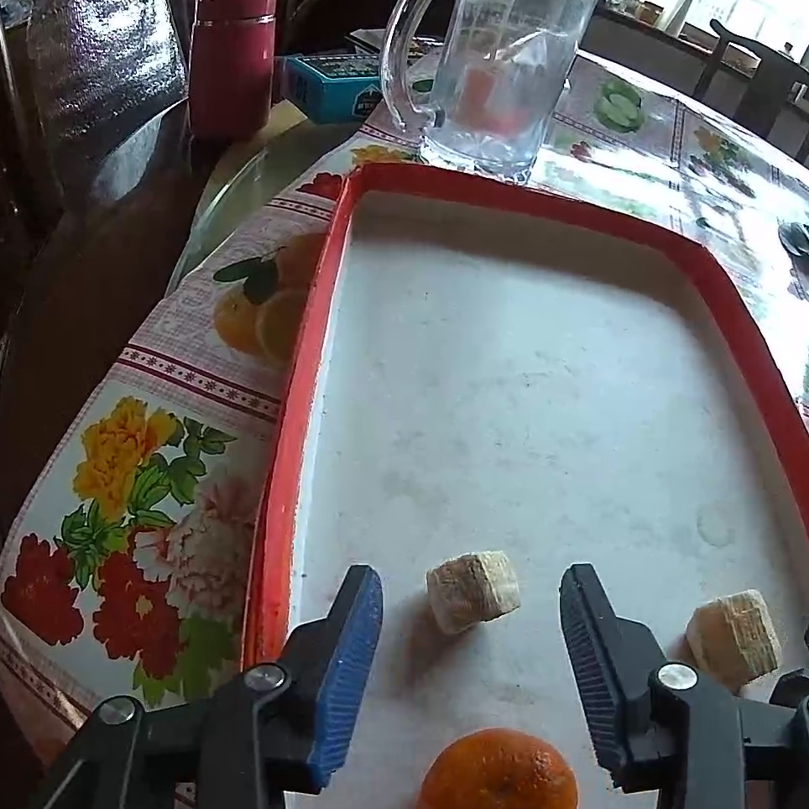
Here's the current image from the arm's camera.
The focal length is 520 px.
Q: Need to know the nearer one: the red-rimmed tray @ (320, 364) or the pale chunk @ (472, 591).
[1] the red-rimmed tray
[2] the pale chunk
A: 2
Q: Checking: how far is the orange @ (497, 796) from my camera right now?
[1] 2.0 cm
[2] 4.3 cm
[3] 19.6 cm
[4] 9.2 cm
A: 4
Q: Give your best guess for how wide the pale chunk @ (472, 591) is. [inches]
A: 0.9 in.
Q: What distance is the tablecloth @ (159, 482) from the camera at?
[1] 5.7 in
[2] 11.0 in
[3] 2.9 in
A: 1
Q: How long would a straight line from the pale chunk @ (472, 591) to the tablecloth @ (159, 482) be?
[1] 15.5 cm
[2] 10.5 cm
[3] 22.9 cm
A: 2
